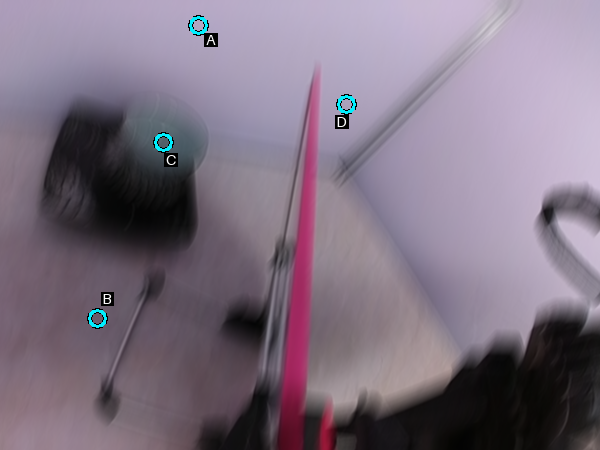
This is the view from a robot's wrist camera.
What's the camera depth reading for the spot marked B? The depth is 0.315 metres.
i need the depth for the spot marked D Estimated at 0.759 metres.
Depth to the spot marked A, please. The camera is 0.448 metres from the spot marked A.
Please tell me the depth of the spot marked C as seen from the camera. About 0.477 metres.
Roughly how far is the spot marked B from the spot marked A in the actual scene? Around 0.391 metres.
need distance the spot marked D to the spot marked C The distance is about 0.426 metres.
